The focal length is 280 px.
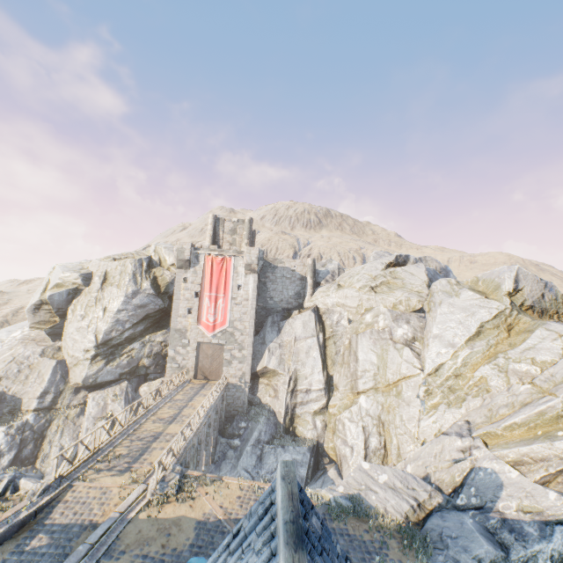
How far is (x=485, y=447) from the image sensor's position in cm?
1321

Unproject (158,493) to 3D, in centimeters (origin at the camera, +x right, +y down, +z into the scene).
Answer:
(-515, 887, 1180)

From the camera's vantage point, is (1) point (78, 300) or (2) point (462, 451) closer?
(2) point (462, 451)

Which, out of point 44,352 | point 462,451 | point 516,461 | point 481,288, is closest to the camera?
point 516,461

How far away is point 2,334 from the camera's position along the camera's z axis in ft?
127

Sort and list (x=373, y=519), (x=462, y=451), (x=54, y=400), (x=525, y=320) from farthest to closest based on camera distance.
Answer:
(x=54, y=400), (x=525, y=320), (x=462, y=451), (x=373, y=519)

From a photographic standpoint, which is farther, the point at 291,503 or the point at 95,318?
the point at 95,318

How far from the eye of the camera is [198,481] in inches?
504

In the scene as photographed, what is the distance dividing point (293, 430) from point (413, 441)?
11570mm

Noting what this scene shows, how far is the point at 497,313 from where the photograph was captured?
1986 cm

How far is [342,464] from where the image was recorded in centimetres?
2177

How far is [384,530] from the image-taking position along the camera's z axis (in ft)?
35.1

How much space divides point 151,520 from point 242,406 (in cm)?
2001

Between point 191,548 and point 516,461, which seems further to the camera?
point 516,461

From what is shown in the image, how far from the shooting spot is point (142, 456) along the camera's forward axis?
14469 millimetres

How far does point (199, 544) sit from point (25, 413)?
28.1m

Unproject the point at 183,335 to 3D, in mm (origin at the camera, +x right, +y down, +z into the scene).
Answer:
(-10638, 5868, 30531)

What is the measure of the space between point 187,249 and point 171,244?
1056cm

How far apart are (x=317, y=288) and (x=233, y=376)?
1393 centimetres

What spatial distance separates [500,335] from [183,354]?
92.7ft

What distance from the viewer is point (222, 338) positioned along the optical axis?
3062cm

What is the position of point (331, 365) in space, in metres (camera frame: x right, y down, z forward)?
(5.02, 8.48, 28.41)

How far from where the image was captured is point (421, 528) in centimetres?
1088
